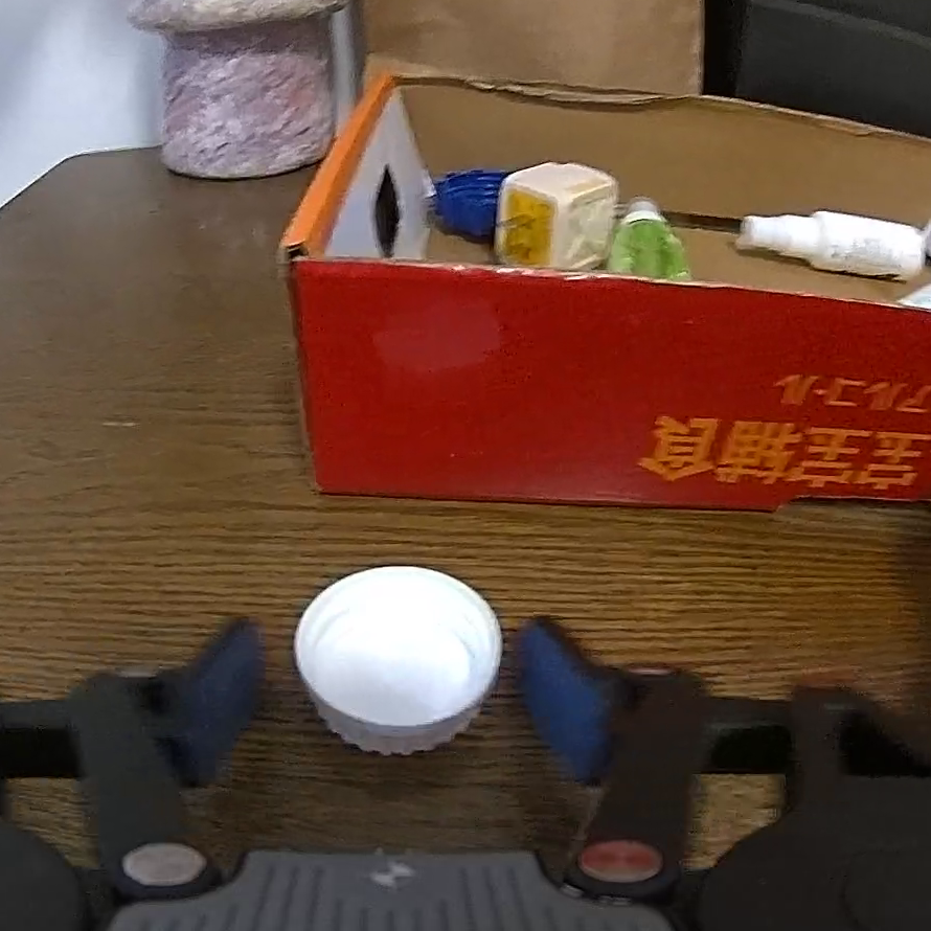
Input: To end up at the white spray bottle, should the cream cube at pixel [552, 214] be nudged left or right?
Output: right
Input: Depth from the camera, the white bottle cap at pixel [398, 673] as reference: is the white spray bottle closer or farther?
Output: farther
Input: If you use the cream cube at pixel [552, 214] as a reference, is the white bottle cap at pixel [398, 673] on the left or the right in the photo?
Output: left
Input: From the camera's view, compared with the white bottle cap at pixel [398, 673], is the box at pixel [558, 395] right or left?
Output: right
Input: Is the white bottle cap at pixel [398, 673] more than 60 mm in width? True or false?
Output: false
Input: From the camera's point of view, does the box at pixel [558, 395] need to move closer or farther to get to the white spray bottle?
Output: farther
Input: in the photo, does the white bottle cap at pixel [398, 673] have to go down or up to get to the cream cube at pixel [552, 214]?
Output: up
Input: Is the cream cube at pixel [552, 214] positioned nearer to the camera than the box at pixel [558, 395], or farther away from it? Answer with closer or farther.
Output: farther
